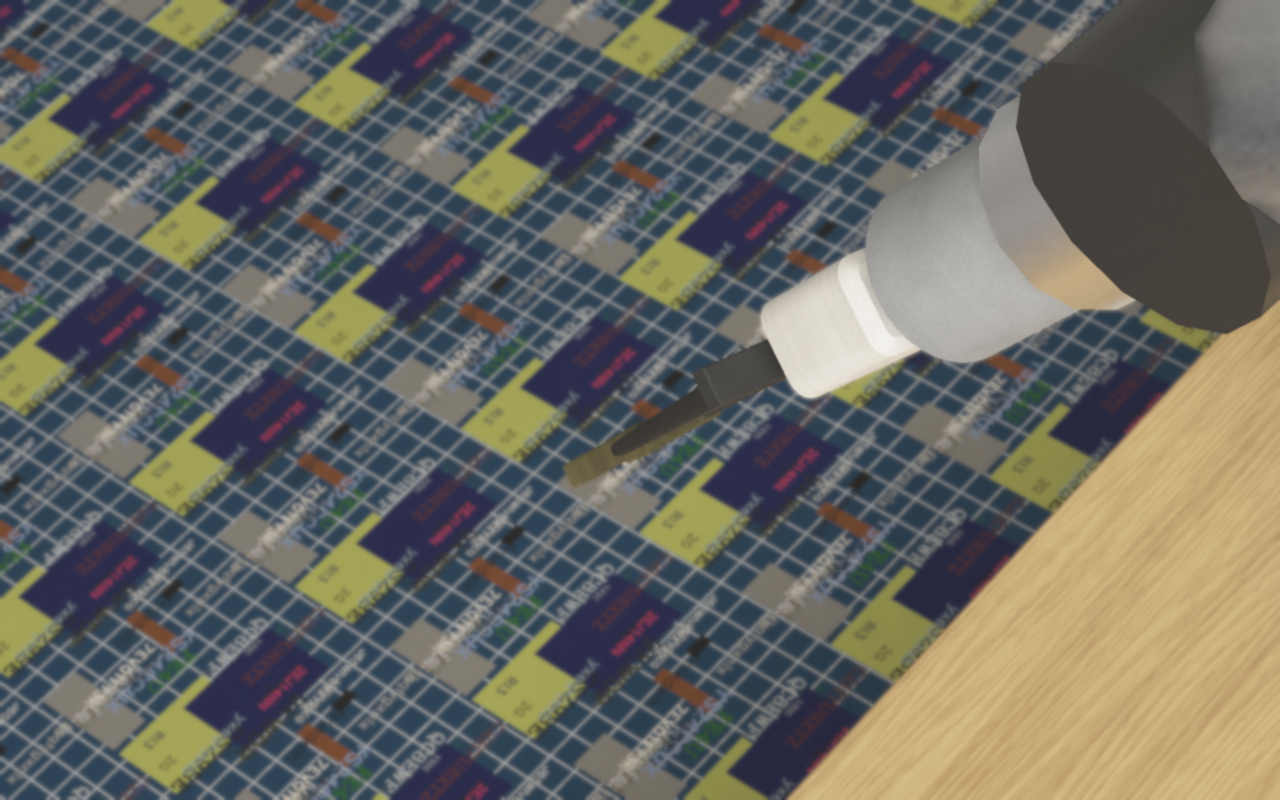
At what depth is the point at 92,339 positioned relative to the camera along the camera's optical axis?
2575 millimetres

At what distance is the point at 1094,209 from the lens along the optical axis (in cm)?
88.9

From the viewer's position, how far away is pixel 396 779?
7.500ft

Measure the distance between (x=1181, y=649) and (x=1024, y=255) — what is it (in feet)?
1.849

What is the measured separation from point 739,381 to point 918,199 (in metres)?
0.075

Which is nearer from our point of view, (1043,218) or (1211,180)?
(1211,180)

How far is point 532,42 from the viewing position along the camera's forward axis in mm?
2697

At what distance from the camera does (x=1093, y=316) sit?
243.7cm

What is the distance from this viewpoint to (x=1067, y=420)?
7.819ft

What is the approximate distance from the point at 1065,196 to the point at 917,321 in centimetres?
8.0

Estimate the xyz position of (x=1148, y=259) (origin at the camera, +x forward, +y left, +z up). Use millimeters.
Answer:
(885, -119, 33)

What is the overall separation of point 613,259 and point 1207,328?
1.666m

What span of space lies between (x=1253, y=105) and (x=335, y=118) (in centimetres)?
191.4

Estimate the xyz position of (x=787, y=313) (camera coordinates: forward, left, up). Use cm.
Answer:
(99.3, -3.9, 2.3)

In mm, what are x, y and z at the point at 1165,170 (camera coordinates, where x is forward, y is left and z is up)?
(855, -119, 52)

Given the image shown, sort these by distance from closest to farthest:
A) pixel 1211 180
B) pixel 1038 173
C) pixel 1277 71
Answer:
pixel 1277 71
pixel 1211 180
pixel 1038 173

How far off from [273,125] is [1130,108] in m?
1.877

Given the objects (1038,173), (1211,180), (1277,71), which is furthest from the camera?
(1038,173)

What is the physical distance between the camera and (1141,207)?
87.3 centimetres

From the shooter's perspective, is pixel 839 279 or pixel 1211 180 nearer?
pixel 1211 180

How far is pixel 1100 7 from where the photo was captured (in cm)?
262.3

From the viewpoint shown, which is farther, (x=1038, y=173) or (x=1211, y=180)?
(x=1038, y=173)

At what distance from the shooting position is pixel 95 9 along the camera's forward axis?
2.800 meters
